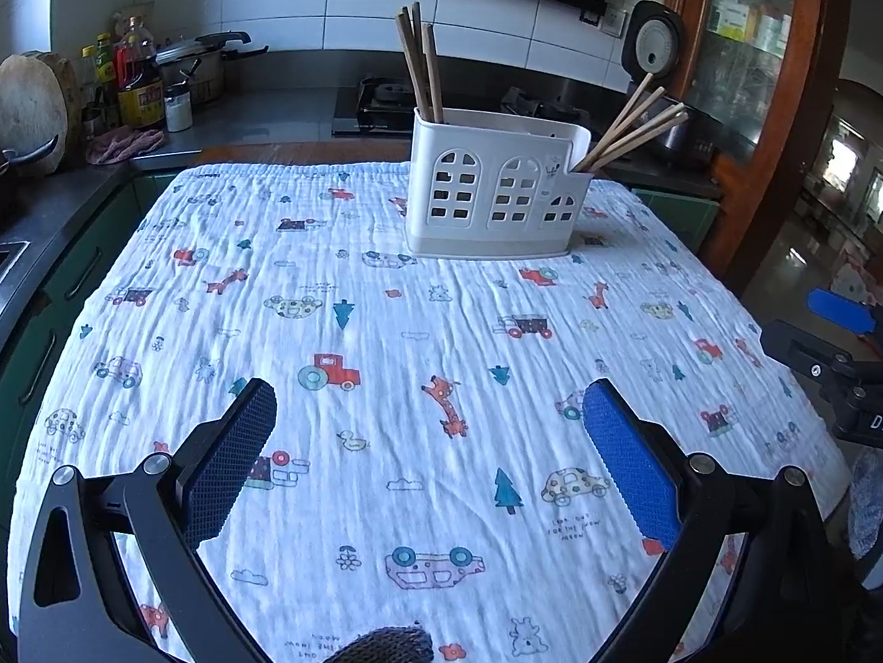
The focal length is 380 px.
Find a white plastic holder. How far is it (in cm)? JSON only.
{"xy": [493, 185], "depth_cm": 35.5}
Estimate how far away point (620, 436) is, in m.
0.085
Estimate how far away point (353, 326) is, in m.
0.308
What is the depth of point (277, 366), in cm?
26.7
